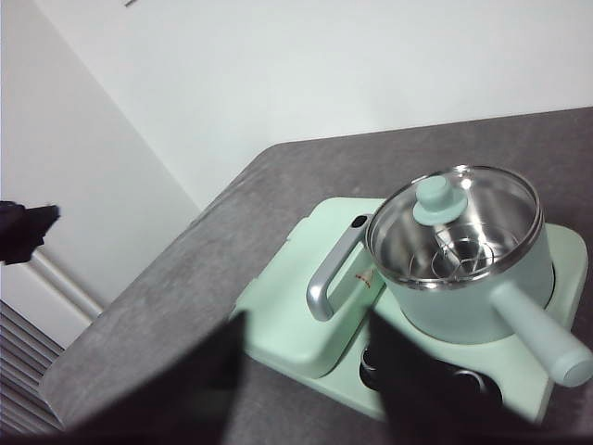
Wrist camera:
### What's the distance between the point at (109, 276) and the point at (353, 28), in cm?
126.2 cm

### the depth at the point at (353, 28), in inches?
30.4 in

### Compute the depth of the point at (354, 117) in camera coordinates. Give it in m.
0.921 m

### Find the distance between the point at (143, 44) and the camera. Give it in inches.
46.2 in

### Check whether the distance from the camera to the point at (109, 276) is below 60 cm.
nope

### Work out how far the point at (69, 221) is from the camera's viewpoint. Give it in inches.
56.8 in

